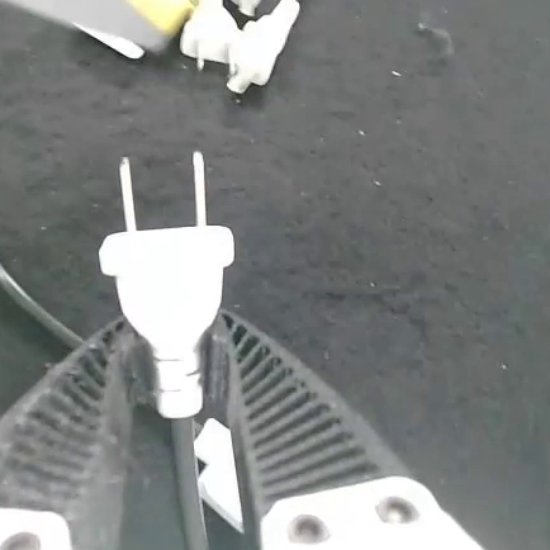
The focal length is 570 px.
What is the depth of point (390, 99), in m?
0.254
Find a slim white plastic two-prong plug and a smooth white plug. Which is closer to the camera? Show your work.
Slim white plastic two-prong plug: at (166, 270), depth ≈ 12.1 cm
Smooth white plug: at (256, 46), depth ≈ 22.4 cm
Depths: 12.1 < 22.4
Closer to the camera: slim white plastic two-prong plug
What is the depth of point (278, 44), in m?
0.229
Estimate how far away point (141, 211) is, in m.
0.202
